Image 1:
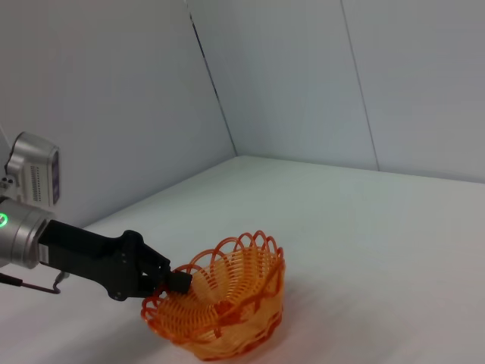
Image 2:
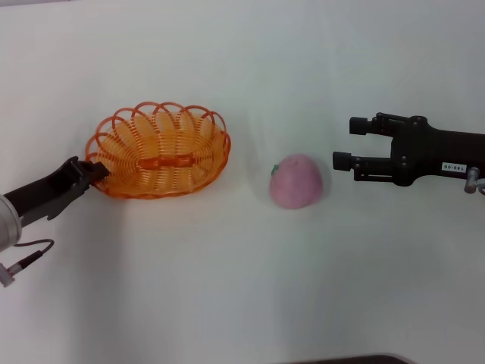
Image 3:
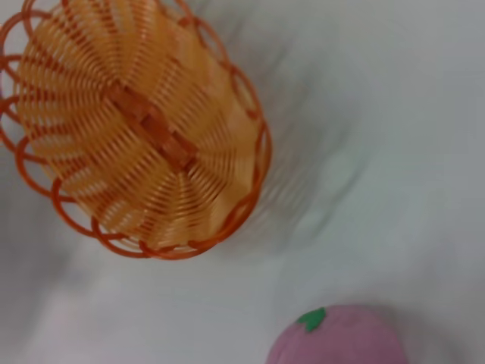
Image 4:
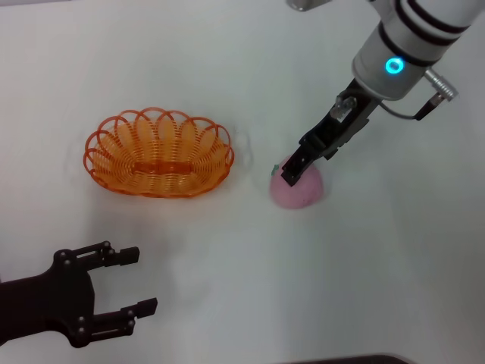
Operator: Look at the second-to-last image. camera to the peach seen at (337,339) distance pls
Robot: 0.188 metres
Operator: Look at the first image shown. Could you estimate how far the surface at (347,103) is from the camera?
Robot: 0.639 metres
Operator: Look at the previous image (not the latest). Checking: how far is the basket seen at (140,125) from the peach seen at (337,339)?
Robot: 0.164 metres
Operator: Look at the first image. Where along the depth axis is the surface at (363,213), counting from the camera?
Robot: 0.536 metres
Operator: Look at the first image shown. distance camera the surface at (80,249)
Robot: 0.378 metres
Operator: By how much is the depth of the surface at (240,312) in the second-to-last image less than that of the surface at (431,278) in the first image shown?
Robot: 0.141 metres
